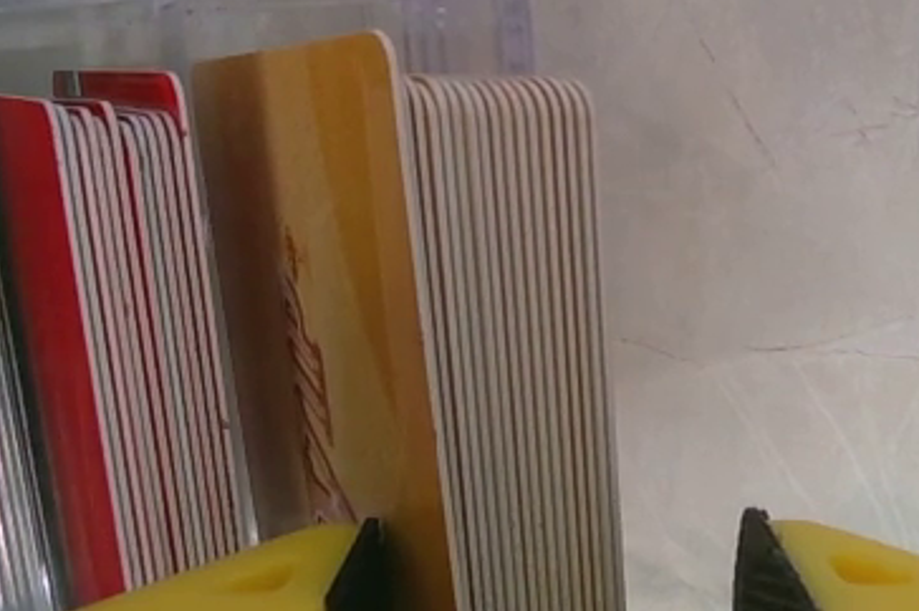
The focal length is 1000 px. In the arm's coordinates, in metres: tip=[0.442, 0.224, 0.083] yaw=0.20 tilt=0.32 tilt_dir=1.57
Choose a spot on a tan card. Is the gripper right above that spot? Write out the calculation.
Tan card: at (309, 301)
Spot straight below the gripper: (561, 574)
Gap right in the image ≈ -0.023 m
Gap up in the image ≈ 0.025 m
Image right, in the arm's axes = (cos(yaw), sin(yaw)) = (cos(0.20), sin(0.20)) = (0.980, 0.199)
Image up, in the arm's axes = (-sin(yaw), cos(yaw)) = (-0.199, 0.980)
Move = gap right · image right + gap up · image up = -0.023 · (0.980, 0.199) + 0.025 · (-0.199, 0.980) = (-0.028, 0.020) m
Target = tip + move = (0.442, 0.224) + (-0.028, 0.020) = (0.414, 0.244) m
Distance to move = √((-0.028)² + 0.020²) = 0.034 m
Lined up (within 0.02 m)? 0.034 ≥ 0.02, so no
